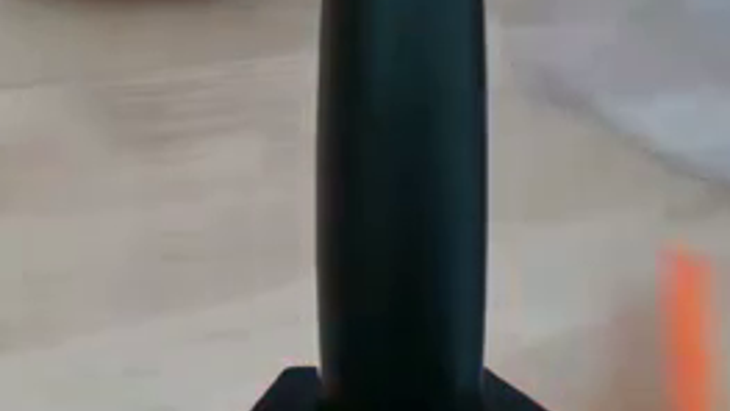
- Checking: how far is the black-handled knife at (403, 151) from my camera right now in mm? No need to be exact.
= 76
- Determine whether the spot at (498, 273) is positioned at a distance of less than 200 mm from the camera. Yes or no?
= no
- Range to the spot at (642, 262) in mm? No need to be exact.
= 396
- From the camera, how far is the spot at (284, 404) in mm? No need to be exact.
= 93
- Depth of the spot at (140, 193) from the viewer in mm? No need to be exact.
= 318
- Depth check: which is nearer the camera, the spot at (190, 406) or the spot at (609, 123)?
= spot at (190, 406)
